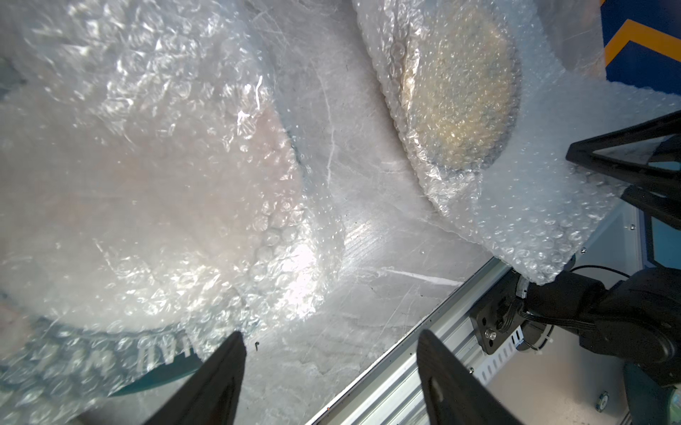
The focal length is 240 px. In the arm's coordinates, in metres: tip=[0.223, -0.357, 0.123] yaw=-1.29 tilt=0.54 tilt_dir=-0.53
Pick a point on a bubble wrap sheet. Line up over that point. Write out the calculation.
Bubble wrap sheet: pixel (490, 108)
Going straight down, the gripper lands at: (294, 281)
Gap right in the image ~ 0.217 m
Gap up in the image ~ 0.130 m
Image right, in the arm's axes = (cos(yaw), sin(yaw)) = (cos(-1.29), sin(-1.29)) = (0.277, -0.961)
Image up, in the arm's axes = (-sin(yaw), cos(yaw)) = (0.961, 0.277)
Move = gap right * image right + gap up * image up = 0.217 * (0.277, -0.961) + 0.130 * (0.961, 0.277) = (0.185, -0.173) m
Target = tip + move = (0.223, -0.357) + (0.185, -0.173) = (0.408, -0.530) m
Distance to move = sqrt(0.185**2 + (-0.173)**2) = 0.253 m
Lined up already (within 0.02 m)? 0.253 >= 0.02, so no
